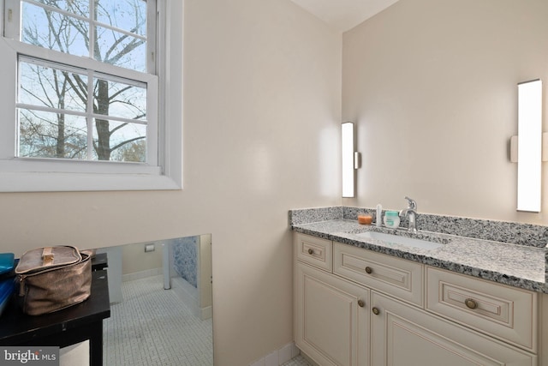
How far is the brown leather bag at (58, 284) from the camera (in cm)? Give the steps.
Edges: (15, 279), (91, 279)
True span ≈ 21.1 cm
Span in pixels = 91 − 15 = 76 px
Focal length ≈ 250 px
Depth = focal length × true span / span in pixels = 250 × 21.1 / 76 = 69.4 cm
